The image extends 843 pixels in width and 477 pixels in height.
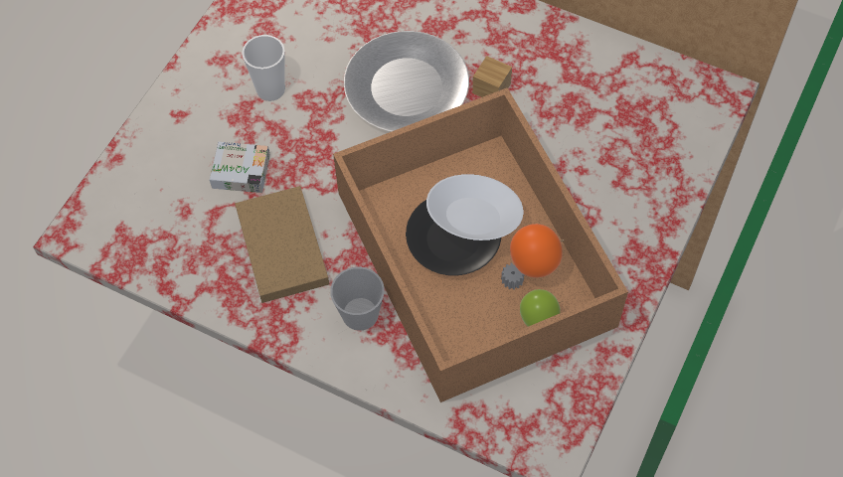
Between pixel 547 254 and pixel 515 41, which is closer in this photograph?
pixel 547 254

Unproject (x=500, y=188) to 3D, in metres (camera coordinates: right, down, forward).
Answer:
(0.126, -0.080, 2.048)

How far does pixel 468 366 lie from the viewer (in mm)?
1837

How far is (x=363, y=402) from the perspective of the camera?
191.8 cm

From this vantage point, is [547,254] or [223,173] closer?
[547,254]

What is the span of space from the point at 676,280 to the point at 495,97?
98.7cm

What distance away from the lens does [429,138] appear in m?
2.05

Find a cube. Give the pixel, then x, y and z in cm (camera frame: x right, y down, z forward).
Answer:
(491,77), at (11.7, -27.0, 214.0)

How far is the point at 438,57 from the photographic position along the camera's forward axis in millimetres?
2208

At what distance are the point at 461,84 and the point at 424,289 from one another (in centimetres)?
38.6

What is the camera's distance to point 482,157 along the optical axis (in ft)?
6.95

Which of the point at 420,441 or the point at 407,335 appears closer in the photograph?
the point at 407,335

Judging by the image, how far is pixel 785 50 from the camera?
10.439ft

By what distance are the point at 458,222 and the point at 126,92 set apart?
1.42 metres

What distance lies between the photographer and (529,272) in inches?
76.52

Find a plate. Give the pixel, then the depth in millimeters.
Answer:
(474, 207), 2033 millimeters

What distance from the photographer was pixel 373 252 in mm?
1979

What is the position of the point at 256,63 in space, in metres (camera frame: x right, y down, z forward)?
(-0.277, -0.295, 2.158)

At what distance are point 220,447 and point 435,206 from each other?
0.95 m
